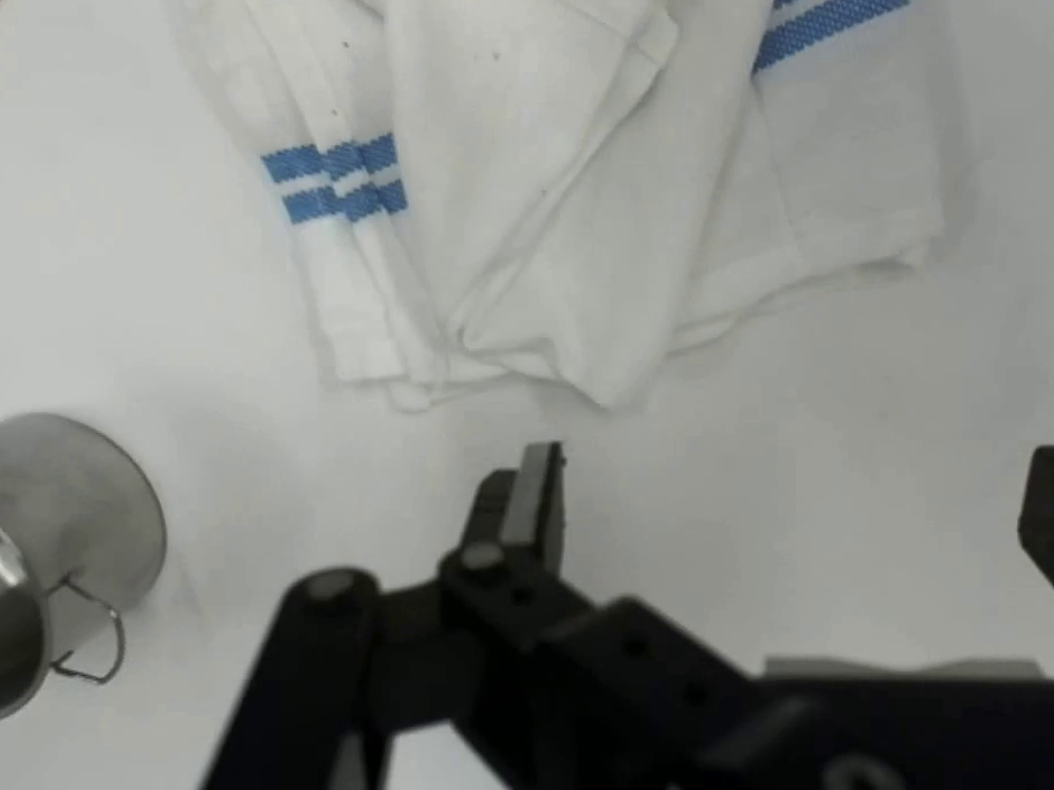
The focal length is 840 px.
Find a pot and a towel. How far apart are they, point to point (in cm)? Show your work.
Pot: pixel (77, 492), depth ≈ 30.4 cm
Towel: pixel (583, 179), depth ≈ 28.1 cm
Gap across the image ≈ 21.2 cm
Depth gap = 30.4 - 28.1 = 2.3 cm
Total distance = √(gap across the image² + depth gap²) = √(21.2² + 2.3²) = 21.3 cm
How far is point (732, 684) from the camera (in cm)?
8.5
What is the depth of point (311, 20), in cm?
27.6
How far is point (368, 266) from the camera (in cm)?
29.8
